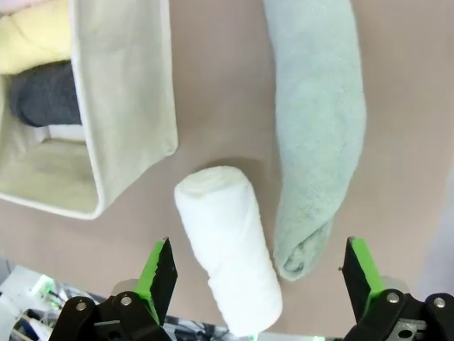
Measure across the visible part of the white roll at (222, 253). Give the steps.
Physical span ≈ 7.8 cm
Endpoints: (199, 262), (263, 239)
Apparent span = √((263 - 199)² + (262 - 239)²) = 68 px
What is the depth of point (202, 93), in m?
0.33
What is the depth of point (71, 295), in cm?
83.8
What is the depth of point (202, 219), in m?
0.32
